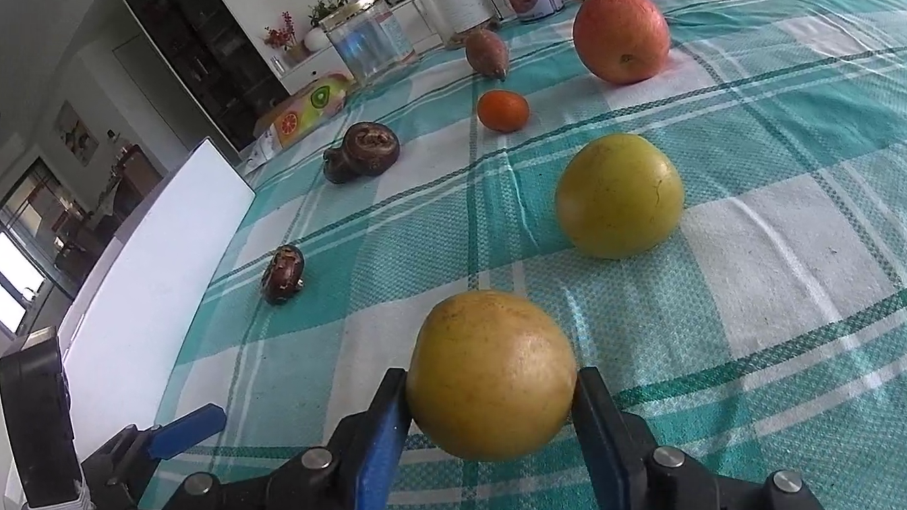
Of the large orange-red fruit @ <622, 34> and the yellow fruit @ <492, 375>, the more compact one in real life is the yellow fruit.
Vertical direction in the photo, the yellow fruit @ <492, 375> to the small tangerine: up.
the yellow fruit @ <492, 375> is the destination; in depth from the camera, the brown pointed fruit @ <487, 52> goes closer
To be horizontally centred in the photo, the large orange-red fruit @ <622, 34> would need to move left.
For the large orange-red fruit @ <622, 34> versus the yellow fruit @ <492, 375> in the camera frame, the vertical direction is up.
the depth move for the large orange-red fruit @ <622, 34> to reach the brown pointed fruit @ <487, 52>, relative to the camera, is farther
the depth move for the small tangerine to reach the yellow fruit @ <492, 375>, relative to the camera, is closer
